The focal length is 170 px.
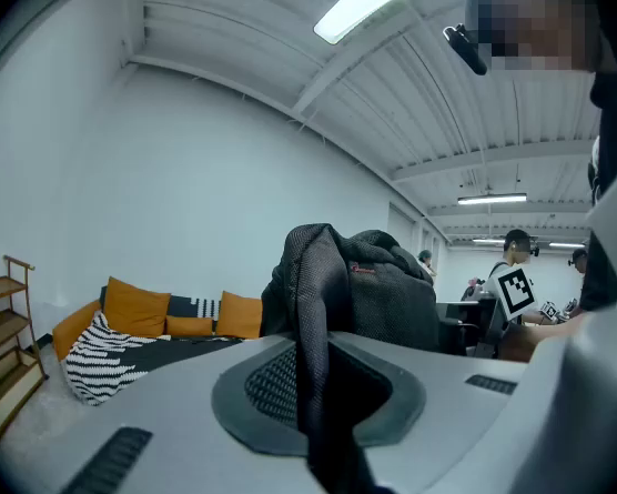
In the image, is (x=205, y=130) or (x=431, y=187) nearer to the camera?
(x=205, y=130)

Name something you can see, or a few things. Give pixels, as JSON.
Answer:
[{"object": "mesh strap", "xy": [314, 330]}]

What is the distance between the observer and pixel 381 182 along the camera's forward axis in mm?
2437

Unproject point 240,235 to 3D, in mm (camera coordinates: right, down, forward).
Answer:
(-570, -93, 1350)

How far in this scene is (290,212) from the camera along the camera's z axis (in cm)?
159.9

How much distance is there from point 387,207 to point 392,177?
1.603 ft

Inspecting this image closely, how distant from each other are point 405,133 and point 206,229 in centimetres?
224.7

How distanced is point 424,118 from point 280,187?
1.646m

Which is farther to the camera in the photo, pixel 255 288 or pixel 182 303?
pixel 255 288

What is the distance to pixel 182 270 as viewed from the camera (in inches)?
43.34

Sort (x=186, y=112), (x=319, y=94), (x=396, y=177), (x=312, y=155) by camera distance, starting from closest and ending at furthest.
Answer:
(x=186, y=112)
(x=319, y=94)
(x=312, y=155)
(x=396, y=177)

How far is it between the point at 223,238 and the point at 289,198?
71.0 centimetres

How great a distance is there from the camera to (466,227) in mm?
3351

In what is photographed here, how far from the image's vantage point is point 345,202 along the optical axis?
6.577ft

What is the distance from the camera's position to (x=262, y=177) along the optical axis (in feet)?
4.720

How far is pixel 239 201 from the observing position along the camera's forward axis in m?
1.335

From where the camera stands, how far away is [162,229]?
1.013 metres

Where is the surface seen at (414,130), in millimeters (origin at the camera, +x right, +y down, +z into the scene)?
(1163, -1307, 1442)
